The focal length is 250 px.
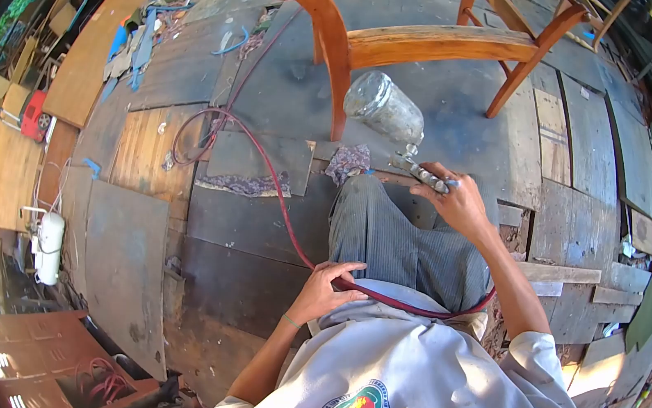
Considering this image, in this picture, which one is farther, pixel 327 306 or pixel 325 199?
pixel 325 199

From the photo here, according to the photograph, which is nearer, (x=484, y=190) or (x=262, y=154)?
(x=484, y=190)

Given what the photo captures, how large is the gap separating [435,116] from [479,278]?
56.6cm

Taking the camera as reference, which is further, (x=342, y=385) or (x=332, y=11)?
(x=332, y=11)

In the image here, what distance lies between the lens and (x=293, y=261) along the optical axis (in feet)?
2.60

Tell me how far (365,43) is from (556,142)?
0.92 metres

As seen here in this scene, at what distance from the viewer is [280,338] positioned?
37.7 cm

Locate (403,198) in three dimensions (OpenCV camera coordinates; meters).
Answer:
(0.228, -0.017, 0.718)

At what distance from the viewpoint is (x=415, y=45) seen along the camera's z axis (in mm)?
378

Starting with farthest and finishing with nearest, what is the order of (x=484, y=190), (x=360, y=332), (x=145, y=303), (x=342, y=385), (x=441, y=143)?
(x=145, y=303), (x=441, y=143), (x=484, y=190), (x=360, y=332), (x=342, y=385)

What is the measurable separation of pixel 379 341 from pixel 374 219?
28.7 centimetres

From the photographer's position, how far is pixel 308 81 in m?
0.84

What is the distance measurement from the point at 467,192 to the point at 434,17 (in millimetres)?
1020

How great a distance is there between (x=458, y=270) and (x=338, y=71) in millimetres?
454

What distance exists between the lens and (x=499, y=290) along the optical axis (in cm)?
30.4

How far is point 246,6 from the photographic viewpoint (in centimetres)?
108.9

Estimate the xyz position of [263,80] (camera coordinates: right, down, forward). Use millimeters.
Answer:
(-242, -476, 867)

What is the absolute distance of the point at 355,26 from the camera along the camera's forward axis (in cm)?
87.7

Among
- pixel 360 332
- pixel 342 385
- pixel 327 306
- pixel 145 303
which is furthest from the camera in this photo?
pixel 145 303

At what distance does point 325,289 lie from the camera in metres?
0.42

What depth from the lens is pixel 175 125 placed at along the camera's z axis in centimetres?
95.7

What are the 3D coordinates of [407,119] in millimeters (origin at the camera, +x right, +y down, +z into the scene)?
(118, -122, 336)

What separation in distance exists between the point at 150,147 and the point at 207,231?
57.7 centimetres
